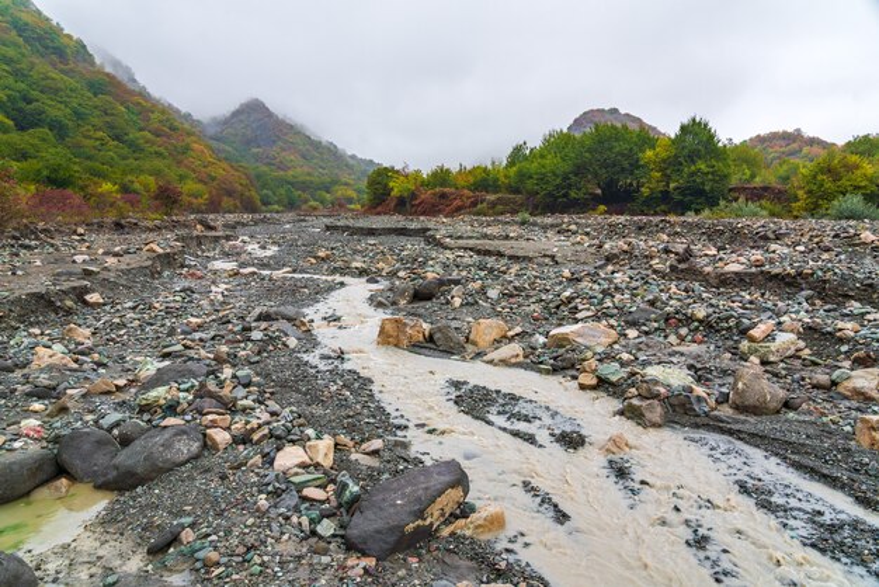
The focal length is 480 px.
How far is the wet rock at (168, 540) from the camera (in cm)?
326.2
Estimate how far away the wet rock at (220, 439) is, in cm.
446.1
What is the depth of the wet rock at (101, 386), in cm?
546.9
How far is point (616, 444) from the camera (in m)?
4.920
